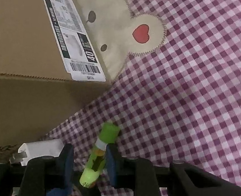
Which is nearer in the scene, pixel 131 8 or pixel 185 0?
pixel 185 0

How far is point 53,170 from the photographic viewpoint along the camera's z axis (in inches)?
3.36

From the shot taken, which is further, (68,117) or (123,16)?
(68,117)

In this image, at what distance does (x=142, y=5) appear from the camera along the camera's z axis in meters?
0.184

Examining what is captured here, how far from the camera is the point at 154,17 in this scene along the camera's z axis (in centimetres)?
17.8

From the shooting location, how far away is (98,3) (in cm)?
21.7

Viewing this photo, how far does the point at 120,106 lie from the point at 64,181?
12.2cm

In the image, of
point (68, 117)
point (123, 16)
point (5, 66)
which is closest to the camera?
point (5, 66)

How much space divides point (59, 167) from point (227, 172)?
4.86 inches

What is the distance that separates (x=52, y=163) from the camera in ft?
0.297

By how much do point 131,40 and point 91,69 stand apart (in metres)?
0.047

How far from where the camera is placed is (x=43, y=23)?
0.533 ft

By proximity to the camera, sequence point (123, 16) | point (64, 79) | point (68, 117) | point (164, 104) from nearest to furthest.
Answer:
point (64, 79) < point (164, 104) < point (123, 16) < point (68, 117)

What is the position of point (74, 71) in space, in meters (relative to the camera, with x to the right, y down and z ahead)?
(-0.037, -0.021, 0.163)

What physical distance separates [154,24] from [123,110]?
0.084m

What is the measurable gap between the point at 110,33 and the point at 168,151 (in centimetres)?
12.7

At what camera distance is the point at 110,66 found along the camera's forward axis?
0.207 metres

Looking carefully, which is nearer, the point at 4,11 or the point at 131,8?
the point at 4,11

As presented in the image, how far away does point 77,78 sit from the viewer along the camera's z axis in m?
0.162

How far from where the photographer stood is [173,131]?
168 mm

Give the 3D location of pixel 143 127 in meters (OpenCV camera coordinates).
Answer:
(0.021, 0.026, 0.185)

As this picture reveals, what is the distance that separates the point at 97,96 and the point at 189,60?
97 mm

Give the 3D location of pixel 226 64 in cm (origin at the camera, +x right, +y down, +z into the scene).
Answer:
(8.1, -2.5, 14.2)
